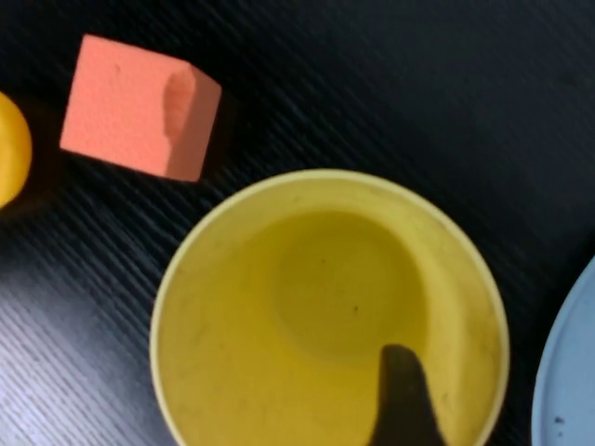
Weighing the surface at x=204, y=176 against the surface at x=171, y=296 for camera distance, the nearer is the surface at x=171, y=296.
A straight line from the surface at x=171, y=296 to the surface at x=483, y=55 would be 5.3 inches long.
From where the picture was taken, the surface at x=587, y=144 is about 7.5 inches away.
